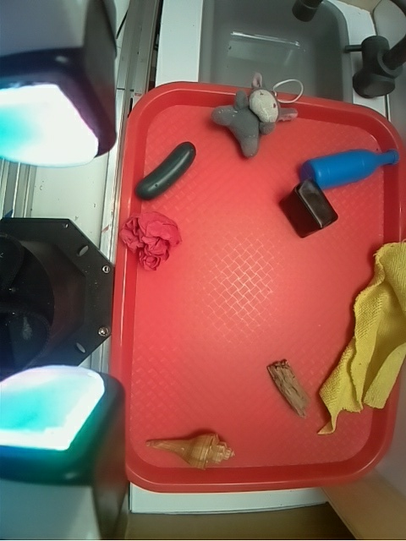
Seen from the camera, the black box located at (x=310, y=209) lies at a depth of 252 mm.
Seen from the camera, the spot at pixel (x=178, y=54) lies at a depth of 295 mm.
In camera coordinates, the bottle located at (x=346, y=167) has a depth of 273 mm.
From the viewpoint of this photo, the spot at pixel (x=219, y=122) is 278 mm away.
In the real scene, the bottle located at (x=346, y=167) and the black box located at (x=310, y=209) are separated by 69 mm, point to point.
